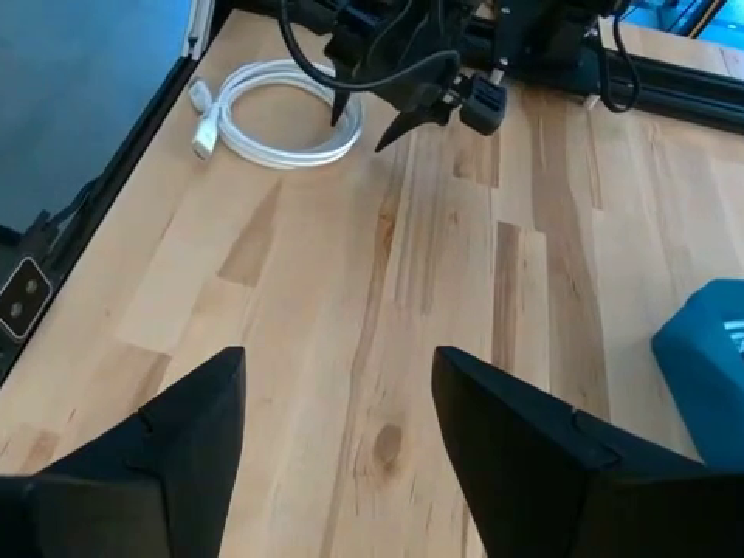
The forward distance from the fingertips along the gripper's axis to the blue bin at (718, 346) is 8 inches.
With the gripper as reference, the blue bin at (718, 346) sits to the right.
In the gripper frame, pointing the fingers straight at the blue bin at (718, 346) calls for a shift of 10 inches right and 4 inches down.
